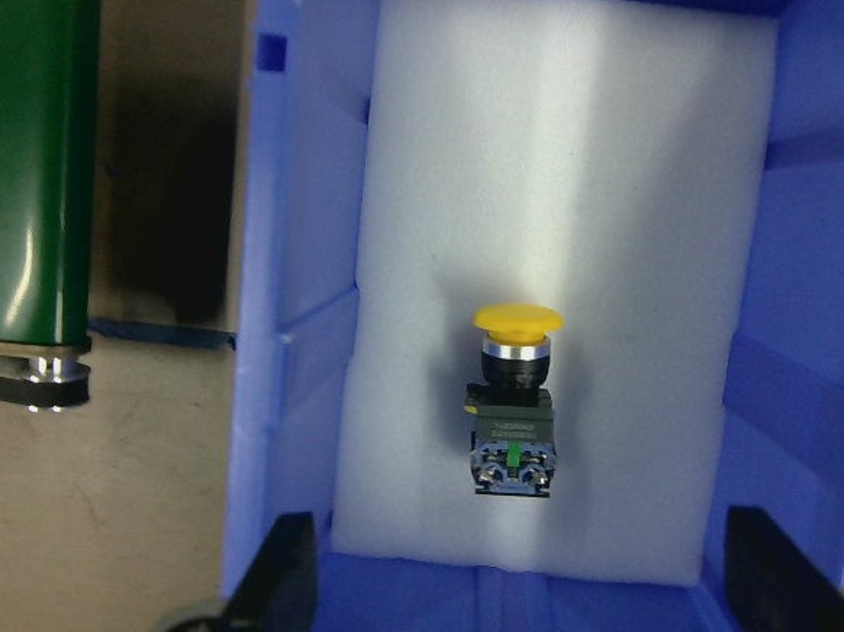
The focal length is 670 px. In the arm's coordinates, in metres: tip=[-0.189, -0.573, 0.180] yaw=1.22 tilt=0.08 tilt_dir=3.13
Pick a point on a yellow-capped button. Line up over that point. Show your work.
Yellow-capped button: pixel (511, 323)
Going straight down, the gripper lands at: (504, 413)
Offset right in the picture ≈ 0.003 m
Offset up in the picture ≈ 0.037 m
Picture right, in the arm's axes = (cos(yaw), sin(yaw)) = (cos(1.22), sin(1.22)) = (0.344, 0.939)
Picture up, in the arm's axes = (-sin(yaw), cos(yaw)) = (-0.939, 0.344)
Move = offset right · picture right + offset up · picture up = 0.003 · (0.344, 0.939) + 0.037 · (-0.939, 0.344) = (-0.034, 0.016) m
New position = tip + move = (-0.189, -0.573) + (-0.034, 0.016) = (-0.223, -0.557) m
Length of the move = √((-0.034)² + 0.016²) = 0.038 m
Lined up to begin with (within 0.02 m)? 0.038 ≥ 0.02, so no
